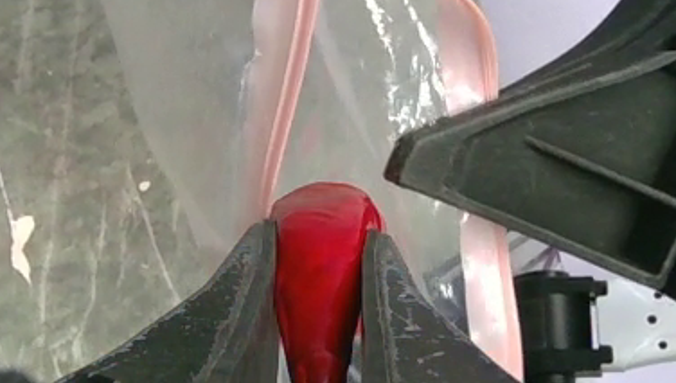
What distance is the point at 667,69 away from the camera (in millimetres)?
207

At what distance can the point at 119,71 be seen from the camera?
451mm

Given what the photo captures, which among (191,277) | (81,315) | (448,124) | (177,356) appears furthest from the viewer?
(191,277)

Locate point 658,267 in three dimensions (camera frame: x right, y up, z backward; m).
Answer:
(0.087, -0.020, -0.208)

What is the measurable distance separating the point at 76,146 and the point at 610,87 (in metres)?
0.303

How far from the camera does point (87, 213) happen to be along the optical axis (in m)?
0.419

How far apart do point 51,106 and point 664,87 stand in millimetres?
316

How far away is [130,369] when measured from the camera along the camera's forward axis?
8.1 centimetres

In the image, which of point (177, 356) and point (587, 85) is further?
point (587, 85)

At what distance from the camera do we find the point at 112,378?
7.8 cm

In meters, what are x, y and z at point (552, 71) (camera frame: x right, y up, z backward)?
(0.060, 0.034, -0.213)

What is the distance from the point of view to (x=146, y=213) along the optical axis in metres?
0.450

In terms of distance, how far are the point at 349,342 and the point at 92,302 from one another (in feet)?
1.056

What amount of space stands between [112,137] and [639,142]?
31.1 centimetres

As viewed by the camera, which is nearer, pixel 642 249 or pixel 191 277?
pixel 642 249

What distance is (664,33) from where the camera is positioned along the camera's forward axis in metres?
0.206

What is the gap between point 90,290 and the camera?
0.414 m
